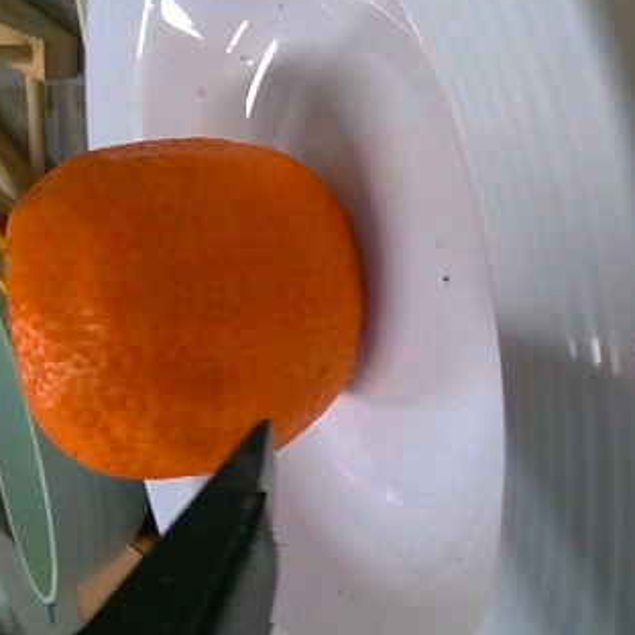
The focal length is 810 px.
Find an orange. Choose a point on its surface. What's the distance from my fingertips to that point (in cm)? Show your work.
Where the fingertips would meet: at (403, 439), depth ≈ 10.0 cm
Orange: at (186, 304), depth ≈ 13.7 cm
Ahead = object depth − fingertip depth = 13.7 − 10.0 = 3.7 cm
Right of the fingertips ≈ -3.4 cm
Down from the fingertips ≈ -1.5 cm
Total distance = √(ahead² + right² + down²) = √(3.7² + (-3.4)² + (-1.5)²) = 5.2 cm
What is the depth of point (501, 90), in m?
0.080
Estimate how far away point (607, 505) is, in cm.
7.6
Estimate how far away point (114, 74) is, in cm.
21.3
